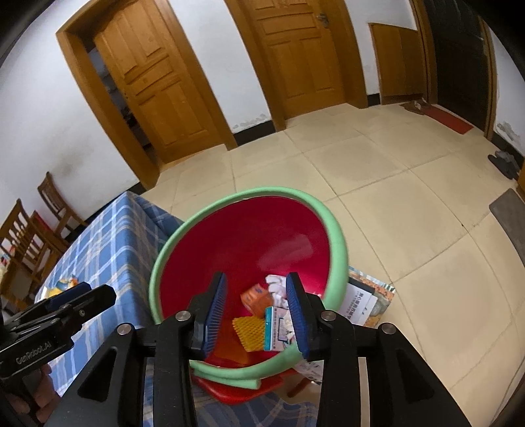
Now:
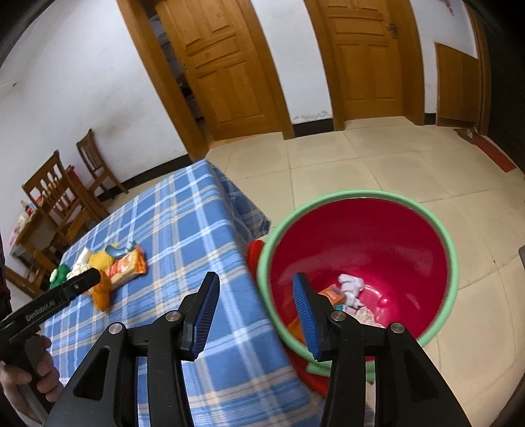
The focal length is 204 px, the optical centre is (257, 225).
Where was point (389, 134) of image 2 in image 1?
[332, 123]
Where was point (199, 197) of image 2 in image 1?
[115, 228]
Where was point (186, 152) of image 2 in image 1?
[138, 180]
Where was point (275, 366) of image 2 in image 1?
hidden
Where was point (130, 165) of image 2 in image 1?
[89, 202]
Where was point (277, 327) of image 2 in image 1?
hidden
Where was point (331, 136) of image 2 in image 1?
[273, 138]
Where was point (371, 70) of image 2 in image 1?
[306, 64]
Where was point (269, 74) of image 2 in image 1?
[203, 88]
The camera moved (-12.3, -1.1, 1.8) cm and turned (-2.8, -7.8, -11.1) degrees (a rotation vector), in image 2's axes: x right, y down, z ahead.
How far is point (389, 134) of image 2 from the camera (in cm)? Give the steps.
In image 1: (332, 123)
Lens distortion: too large to triangulate
Depth ≈ 129.1 cm
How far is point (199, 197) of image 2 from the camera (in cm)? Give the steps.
In image 1: (115, 228)
Lens distortion: too large to triangulate
Depth ≈ 33.6 cm
